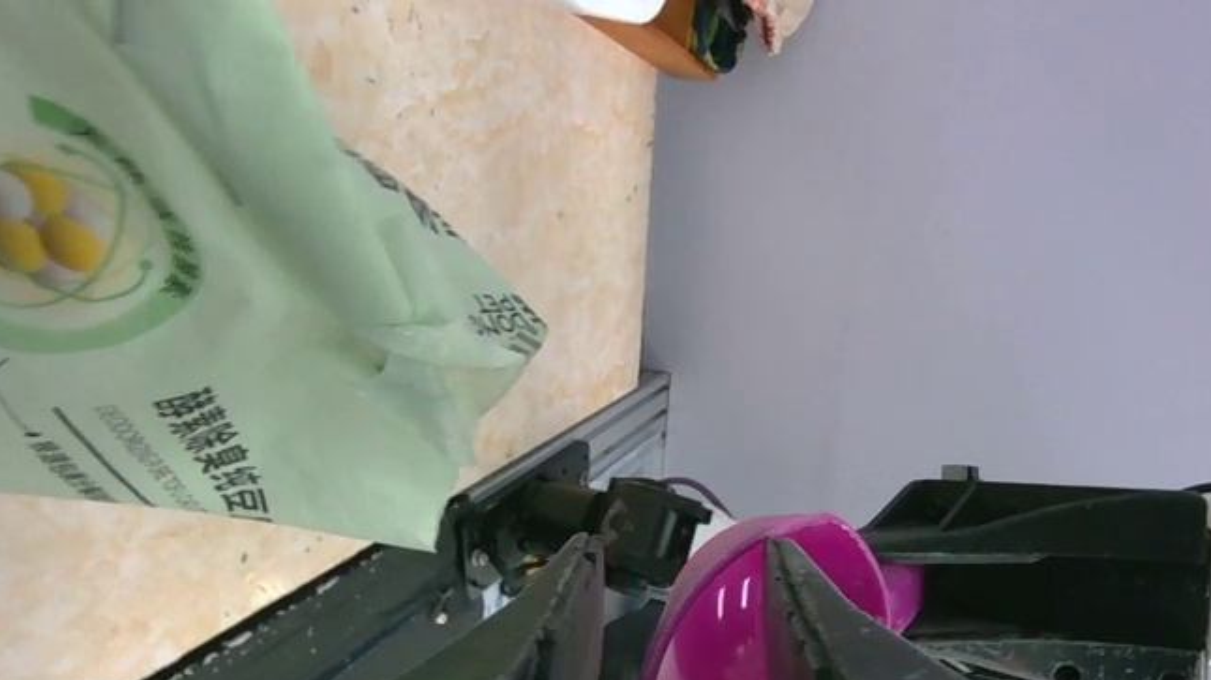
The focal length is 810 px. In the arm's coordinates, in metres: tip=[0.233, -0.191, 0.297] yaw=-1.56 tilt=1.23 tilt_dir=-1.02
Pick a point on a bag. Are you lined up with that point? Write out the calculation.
Bag: at (197, 328)
Going straight down, the gripper lands at: (200, 457)
Offset right in the image ≈ -0.020 m
Offset up in the image ≈ 0.038 m
Image right, in the arm's axes = (cos(yaw), sin(yaw)) = (cos(-1.56), sin(-1.56)) = (0.011, -1.000)
Image up, in the arm's axes = (-sin(yaw), cos(yaw)) = (1.000, 0.011)
Move = offset right × image right + offset up × image up = -0.020 × (0.011, -1.000) + 0.038 × (1.000, 0.011) = (0.038, 0.020) m
New position = tip + move = (0.233, -0.191) + (0.038, 0.020) = (0.271, -0.171) m
Distance to move = √(0.038² + 0.020²) = 0.043 m
Lined up (within 0.02 m)? 0.043 ≥ 0.02, so no
